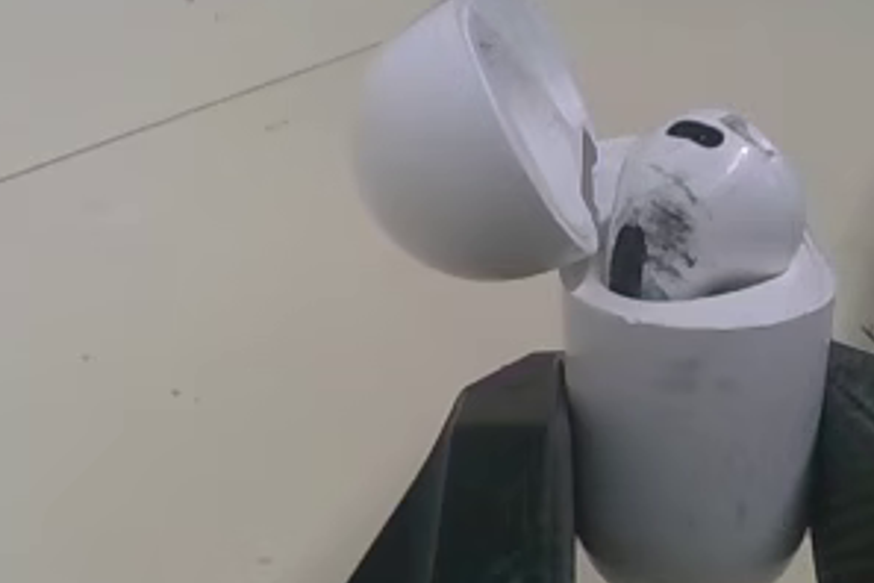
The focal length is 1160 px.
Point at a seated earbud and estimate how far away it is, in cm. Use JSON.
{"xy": [698, 204], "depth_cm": 8.0}
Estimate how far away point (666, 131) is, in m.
0.085
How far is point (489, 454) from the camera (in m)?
0.076
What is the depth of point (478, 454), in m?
0.076
